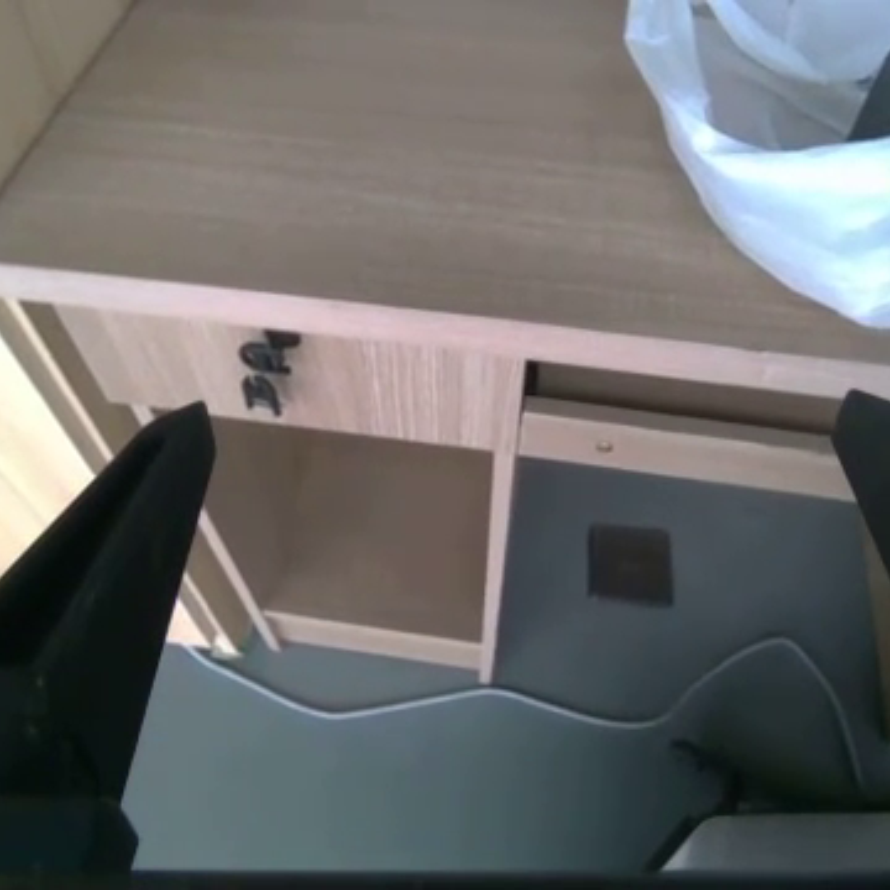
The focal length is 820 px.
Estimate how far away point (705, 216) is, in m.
0.46
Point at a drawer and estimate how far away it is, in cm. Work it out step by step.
Location: (391, 391)
Opposite edges: (80, 351), (516, 406)
Apparent span = √((516 − 80)² + (406 − 351)²) = 439 px
Physical span ≈ 27.9 cm
Depth = focal length × physical span / apparent span = 820 × 27.9 / 439 = 52.1 cm
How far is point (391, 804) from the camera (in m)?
0.94
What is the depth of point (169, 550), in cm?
11.4
